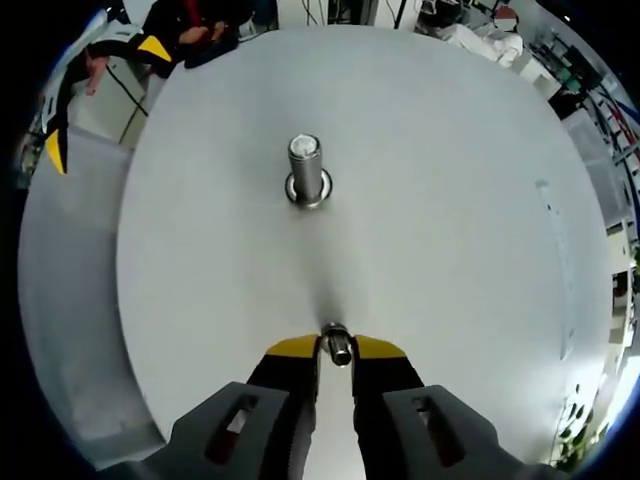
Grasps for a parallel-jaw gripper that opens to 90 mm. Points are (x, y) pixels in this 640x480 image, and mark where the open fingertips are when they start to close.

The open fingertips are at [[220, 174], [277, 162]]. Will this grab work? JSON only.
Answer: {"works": false, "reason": "misses"}

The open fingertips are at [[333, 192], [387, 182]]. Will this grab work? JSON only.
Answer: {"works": false, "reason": "finger_hits_object"}

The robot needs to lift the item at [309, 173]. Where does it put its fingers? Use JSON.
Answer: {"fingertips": [[276, 175], [337, 168]]}

